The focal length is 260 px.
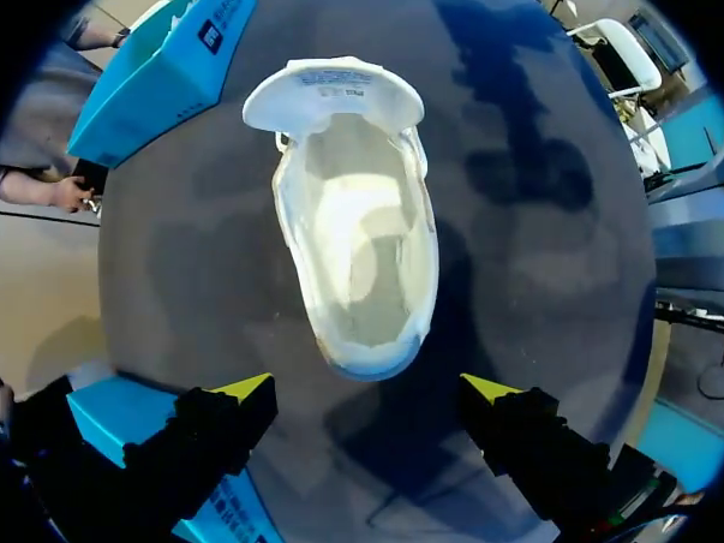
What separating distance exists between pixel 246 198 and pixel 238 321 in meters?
0.133

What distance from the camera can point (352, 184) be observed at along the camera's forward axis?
0.707ft

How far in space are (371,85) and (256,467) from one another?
1.333ft

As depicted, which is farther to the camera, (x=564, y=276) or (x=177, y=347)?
(x=177, y=347)

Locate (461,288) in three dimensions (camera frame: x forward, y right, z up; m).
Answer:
(0.224, 0.093, -0.016)

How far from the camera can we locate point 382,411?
231 mm

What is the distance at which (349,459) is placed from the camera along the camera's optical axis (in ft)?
0.766

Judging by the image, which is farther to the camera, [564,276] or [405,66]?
[405,66]

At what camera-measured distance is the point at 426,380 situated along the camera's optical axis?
0.743ft

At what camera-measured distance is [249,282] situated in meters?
0.247

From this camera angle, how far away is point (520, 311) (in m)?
0.217

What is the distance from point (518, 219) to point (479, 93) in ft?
0.528

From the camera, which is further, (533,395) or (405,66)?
(405,66)

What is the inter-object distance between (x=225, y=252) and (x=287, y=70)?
0.745 ft

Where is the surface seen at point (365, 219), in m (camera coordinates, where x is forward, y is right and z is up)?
(0.221, 0.003, 0.046)

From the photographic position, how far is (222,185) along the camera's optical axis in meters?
0.254

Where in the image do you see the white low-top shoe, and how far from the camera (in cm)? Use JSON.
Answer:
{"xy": [359, 228], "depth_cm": 22.1}

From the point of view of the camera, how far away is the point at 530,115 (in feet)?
0.707
